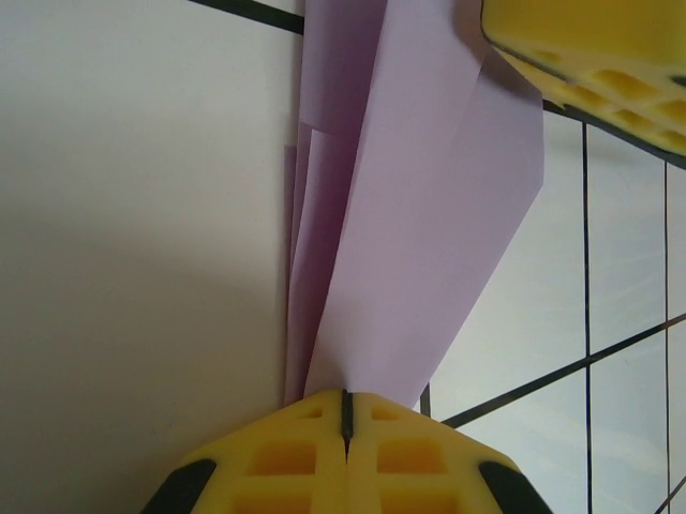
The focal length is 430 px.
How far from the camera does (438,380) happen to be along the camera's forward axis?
11.8 cm

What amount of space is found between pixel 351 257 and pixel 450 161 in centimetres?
4.4

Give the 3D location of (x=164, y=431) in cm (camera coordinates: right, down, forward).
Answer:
(-3.1, 3.0, 7.4)

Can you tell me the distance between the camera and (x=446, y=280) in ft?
0.39

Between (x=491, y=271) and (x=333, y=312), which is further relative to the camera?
(x=491, y=271)

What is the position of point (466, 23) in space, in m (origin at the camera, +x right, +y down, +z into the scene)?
(0.031, -0.058, 0.102)

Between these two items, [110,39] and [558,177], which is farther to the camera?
[558,177]

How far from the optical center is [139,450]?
0.07 meters

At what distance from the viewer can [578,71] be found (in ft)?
0.26

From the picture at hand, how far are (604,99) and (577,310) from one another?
105mm

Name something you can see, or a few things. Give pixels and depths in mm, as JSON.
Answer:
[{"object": "folded layers", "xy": [417, 213], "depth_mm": 110}]

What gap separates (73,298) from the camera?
0.215ft

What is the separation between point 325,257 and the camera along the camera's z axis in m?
0.09

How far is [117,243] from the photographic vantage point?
0.07 m

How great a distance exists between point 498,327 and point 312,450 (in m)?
0.09

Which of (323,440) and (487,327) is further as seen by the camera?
(487,327)

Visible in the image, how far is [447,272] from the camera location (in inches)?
4.69
